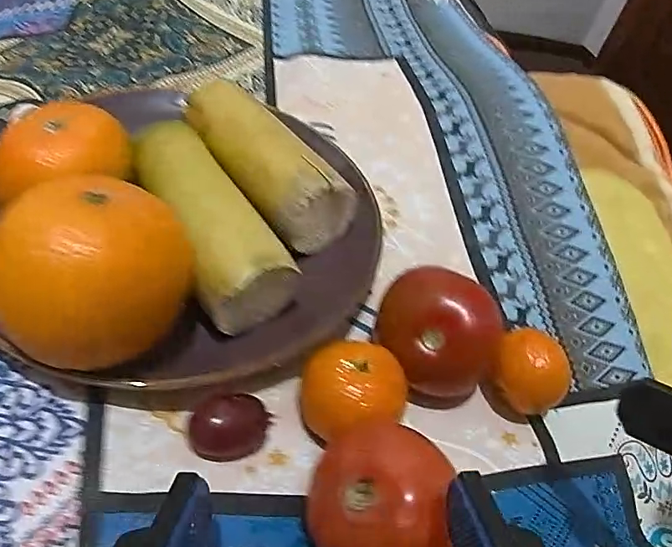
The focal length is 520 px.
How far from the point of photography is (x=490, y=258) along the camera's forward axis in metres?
0.254

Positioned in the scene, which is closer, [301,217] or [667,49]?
[301,217]

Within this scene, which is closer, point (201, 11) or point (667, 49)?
point (201, 11)

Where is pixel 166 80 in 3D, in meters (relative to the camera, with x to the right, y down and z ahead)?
(-0.104, -0.124, 0.296)

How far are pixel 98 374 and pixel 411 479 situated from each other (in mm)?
102

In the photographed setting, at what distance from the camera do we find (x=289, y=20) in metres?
0.378

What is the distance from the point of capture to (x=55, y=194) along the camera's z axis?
5.45 inches

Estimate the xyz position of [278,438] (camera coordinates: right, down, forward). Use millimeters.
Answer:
(-20, 56, 169)

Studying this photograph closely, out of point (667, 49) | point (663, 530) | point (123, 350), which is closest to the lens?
point (123, 350)

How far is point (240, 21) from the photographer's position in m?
0.366

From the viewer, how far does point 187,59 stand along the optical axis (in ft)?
1.047

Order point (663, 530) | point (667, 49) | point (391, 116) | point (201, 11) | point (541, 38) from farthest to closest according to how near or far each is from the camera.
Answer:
point (541, 38) → point (667, 49) → point (201, 11) → point (391, 116) → point (663, 530)

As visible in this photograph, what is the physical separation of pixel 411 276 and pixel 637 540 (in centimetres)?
14.6

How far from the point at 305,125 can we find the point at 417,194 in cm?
7.2

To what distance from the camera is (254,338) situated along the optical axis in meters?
0.182

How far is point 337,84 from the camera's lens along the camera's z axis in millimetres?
330

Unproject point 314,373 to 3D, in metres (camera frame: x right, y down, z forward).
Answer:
(-0.007, 0.033, 0.168)

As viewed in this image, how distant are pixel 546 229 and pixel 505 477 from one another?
0.477ft

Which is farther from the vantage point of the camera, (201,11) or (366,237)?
(201,11)

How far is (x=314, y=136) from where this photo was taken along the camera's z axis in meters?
0.272

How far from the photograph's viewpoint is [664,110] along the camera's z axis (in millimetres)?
1649

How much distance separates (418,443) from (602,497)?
0.104m

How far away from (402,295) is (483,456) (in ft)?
0.223
